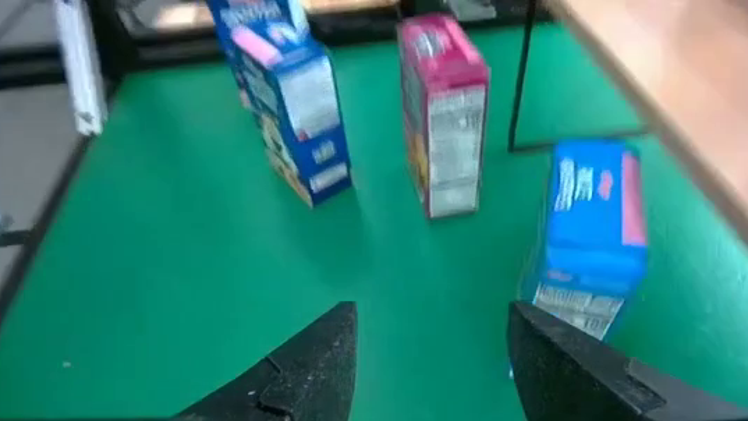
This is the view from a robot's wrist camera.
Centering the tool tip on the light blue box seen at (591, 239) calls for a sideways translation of 68 millimeters to the right.
